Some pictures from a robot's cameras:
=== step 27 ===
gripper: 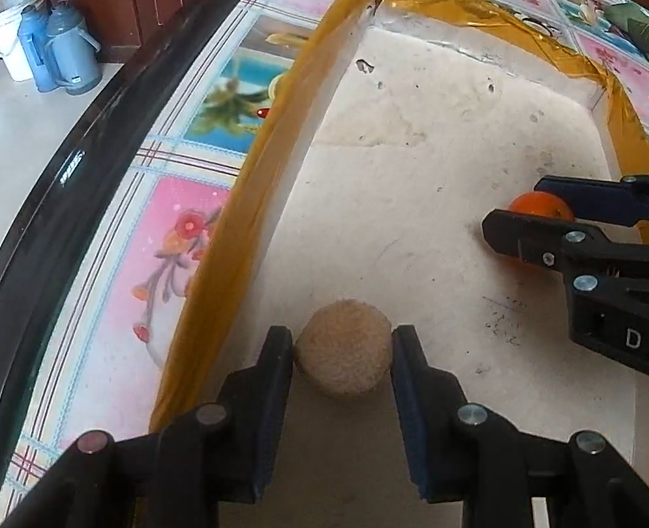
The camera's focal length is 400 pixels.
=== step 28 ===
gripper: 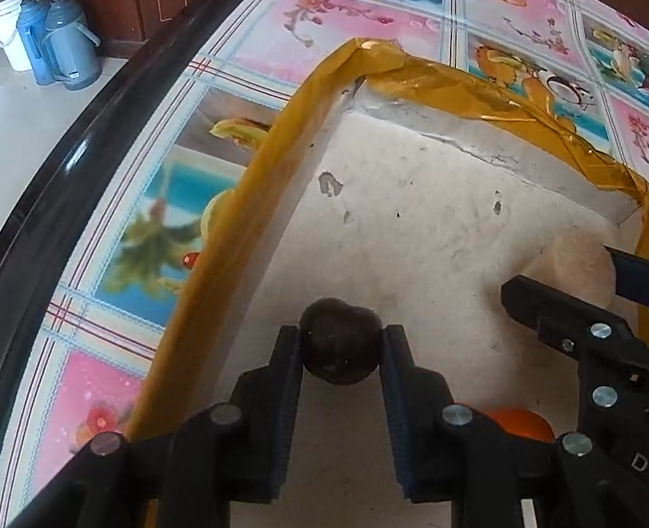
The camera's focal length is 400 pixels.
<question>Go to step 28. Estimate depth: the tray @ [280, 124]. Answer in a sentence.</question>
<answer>In camera coordinates, the tray @ [280, 124] has a depth of 12.7 centimetres.</answer>
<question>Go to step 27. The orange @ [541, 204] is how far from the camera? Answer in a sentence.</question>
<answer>Judging by eye, the orange @ [541, 204] is 14.8 centimetres from the camera.</answer>
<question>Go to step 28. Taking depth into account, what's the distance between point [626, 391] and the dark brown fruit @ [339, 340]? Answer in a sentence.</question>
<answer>The estimated distance from the dark brown fruit @ [339, 340] to point [626, 391] is 8.2 centimetres.</answer>
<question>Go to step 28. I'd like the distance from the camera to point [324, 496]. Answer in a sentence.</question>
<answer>The range from the camera to point [324, 496] is 12.3 centimetres.</answer>
